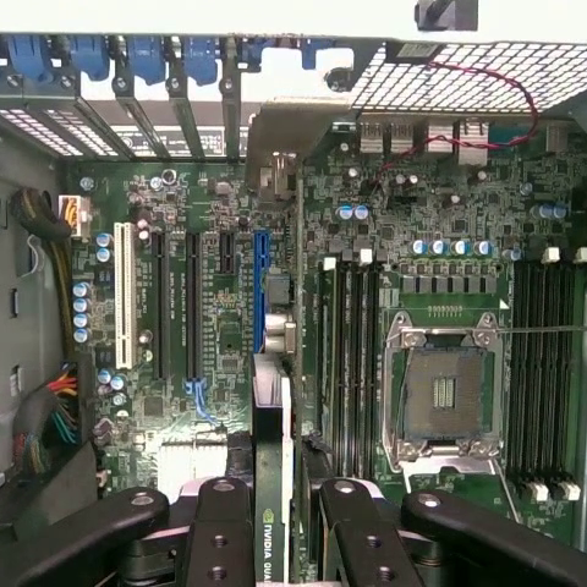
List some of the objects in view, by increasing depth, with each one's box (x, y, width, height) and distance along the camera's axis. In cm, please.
1. black cable bundle: [10, 188, 62, 169], 22.9 cm
2. black cable bundle: [12, 388, 47, 86], 23.2 cm

